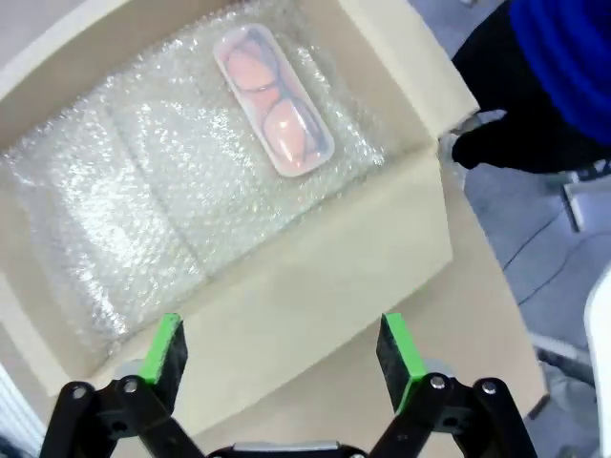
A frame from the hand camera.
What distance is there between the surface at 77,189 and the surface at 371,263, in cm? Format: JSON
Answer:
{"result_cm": 29.6}
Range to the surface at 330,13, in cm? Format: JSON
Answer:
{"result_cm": 26.6}
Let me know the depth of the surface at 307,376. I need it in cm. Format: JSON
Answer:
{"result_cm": 35.1}
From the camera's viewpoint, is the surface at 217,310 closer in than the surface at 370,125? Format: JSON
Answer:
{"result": true}
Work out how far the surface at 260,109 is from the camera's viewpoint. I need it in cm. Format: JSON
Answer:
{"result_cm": 30.8}
